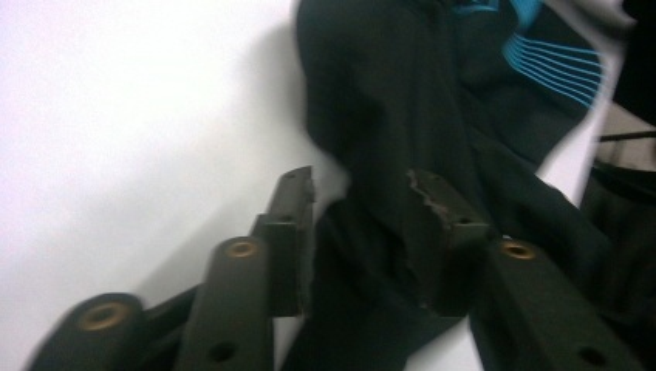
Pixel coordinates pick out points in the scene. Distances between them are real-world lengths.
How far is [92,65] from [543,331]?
21.0 centimetres

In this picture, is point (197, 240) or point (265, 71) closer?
point (197, 240)

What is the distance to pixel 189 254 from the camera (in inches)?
5.78

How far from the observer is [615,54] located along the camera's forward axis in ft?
1.062

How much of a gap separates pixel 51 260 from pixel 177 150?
0.067 metres

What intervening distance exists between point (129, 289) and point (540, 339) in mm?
142

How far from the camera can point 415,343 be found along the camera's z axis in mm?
156

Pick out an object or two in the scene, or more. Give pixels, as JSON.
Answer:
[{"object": "black cloth", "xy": [403, 93]}]

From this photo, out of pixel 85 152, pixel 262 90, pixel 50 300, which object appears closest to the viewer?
pixel 50 300

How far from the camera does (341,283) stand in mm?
159

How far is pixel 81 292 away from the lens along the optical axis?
130 millimetres

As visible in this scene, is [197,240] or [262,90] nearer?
[197,240]

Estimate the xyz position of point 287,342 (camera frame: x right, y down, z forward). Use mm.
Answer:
(-16, 65, 137)

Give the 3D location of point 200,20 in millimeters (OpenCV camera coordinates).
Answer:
(-75, -97, 197)

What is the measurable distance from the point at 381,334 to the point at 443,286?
84 millimetres

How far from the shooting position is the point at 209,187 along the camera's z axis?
0.530ft

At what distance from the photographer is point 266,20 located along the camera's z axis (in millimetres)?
217

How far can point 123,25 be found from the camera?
0.182 m
